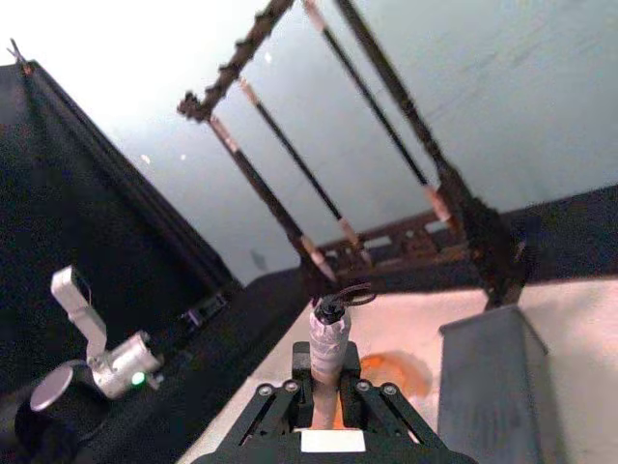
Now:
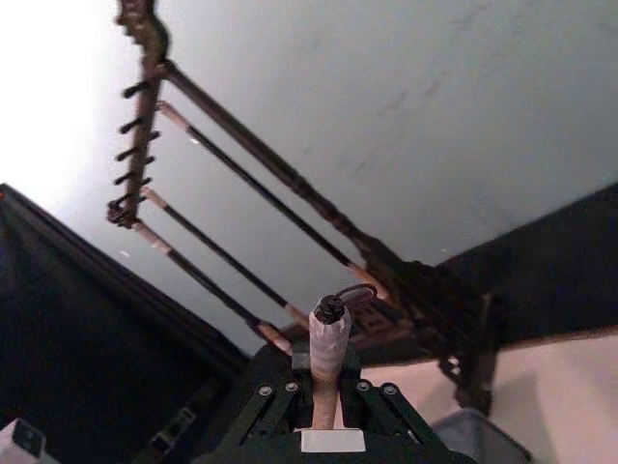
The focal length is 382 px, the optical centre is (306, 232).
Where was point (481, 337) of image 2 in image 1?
[513, 271]
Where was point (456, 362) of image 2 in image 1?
[491, 282]
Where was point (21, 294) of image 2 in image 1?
[38, 174]
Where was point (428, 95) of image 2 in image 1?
[515, 61]
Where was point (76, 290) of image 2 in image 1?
[91, 184]
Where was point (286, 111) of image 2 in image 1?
hidden
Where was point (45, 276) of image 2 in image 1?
[63, 163]
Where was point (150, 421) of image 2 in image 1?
[141, 321]
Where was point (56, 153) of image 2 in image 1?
[107, 40]
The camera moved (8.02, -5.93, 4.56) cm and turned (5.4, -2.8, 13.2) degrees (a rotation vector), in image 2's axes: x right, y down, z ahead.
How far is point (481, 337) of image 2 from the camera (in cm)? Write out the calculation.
Same point in image 1: (513, 271)
Lens distortion: small
With the camera's turn undone = (513, 271) rotated by (-5.4, 2.8, -13.2) degrees = (547, 257)
Shift in y = 257 - 337 = -80 px
Pixels from centre = 257 - 232 = 25 px
Depth = (focal length · move down - pixels from centre · move ahead) / shift = (382 · (-5.93) - 25 · 4.56) / (-80) = (-2265.26 - 114) / (-80) = -2379.26 / (-80) = 29.7 cm
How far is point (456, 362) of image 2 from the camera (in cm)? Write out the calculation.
Same point in image 1: (491, 282)
Lens distortion: small
With the camera's turn undone = (491, 282) rotated by (-5.4, 2.8, -13.2) degrees = (528, 273)
Shift in y = 273 - 362 = -89 px
Pixels from centre = 273 - 232 = 41 px
Depth = (focal length · move down - pixels from centre · move ahead) / shift = (382 · (-5.93) - 41 · 4.56) / (-89) = (-2265.26 - 186.96) / (-89) = -2452.22 / (-89) = 27.6 cm
